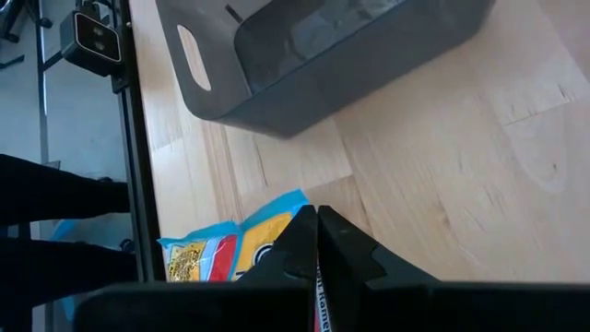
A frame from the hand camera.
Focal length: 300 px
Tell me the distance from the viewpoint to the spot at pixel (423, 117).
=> 196 millimeters.
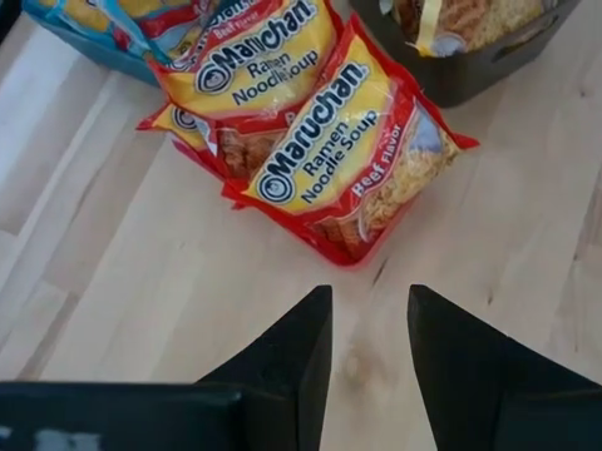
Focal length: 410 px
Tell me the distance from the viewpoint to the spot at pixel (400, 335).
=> 313 millimeters.
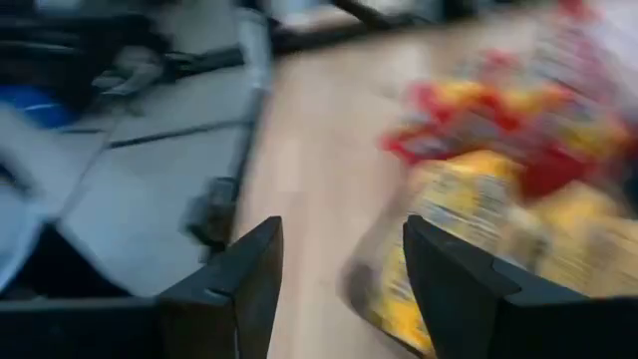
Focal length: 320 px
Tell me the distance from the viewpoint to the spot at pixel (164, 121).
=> 2388 millimeters.
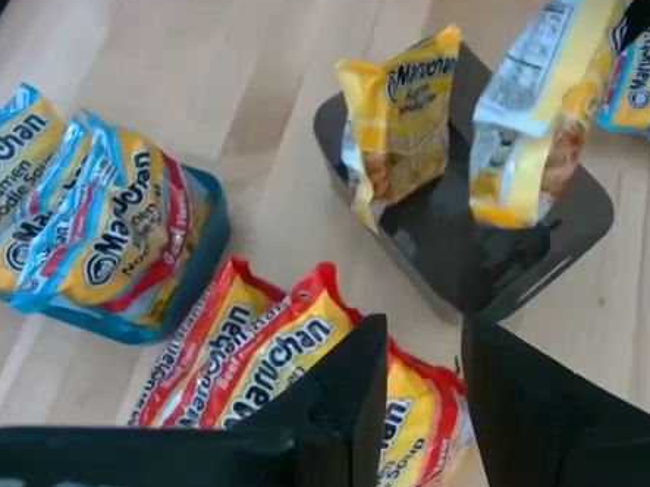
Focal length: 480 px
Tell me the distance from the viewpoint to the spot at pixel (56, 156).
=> 343 millimeters.
